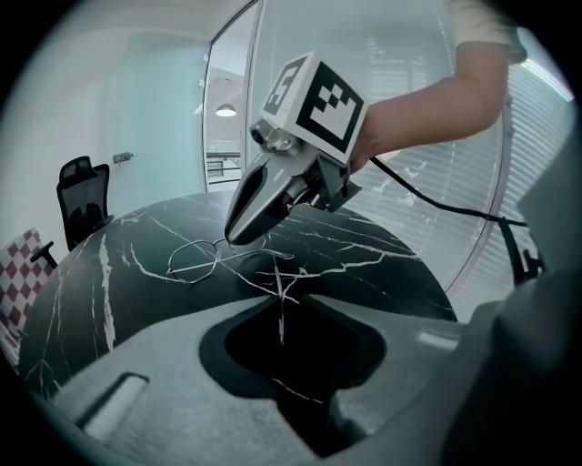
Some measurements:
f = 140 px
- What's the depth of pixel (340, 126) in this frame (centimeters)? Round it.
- About 9 centimeters from the camera.
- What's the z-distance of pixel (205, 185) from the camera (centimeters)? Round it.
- Its depth is about 143 centimeters.
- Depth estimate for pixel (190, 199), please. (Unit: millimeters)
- Approximately 433 millimeters.
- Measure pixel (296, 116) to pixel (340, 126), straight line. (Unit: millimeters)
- It's about 38 millimeters.
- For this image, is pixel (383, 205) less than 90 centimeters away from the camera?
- yes
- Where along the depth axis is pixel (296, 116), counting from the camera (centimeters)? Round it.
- Maybe 7 centimeters.
